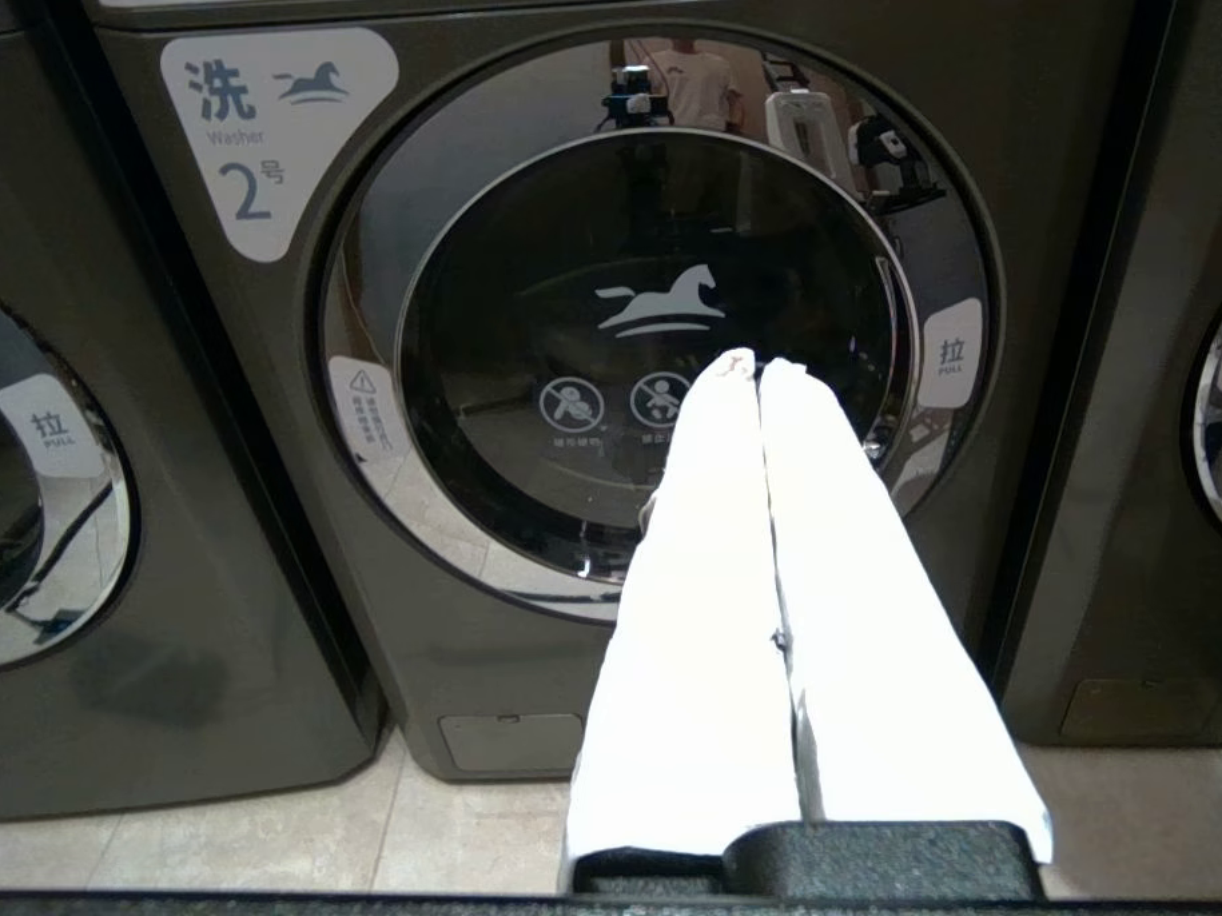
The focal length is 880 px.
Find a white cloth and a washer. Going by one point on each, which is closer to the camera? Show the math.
White cloth: pixel (691, 76), depth ≈ 56.3 cm
Washer: pixel (84, 657), depth ≈ 88.0 cm
Compare the depths: 56.3 < 88.0
Answer: white cloth
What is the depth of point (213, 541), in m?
0.817
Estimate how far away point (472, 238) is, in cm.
62.9
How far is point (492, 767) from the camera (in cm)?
102.7
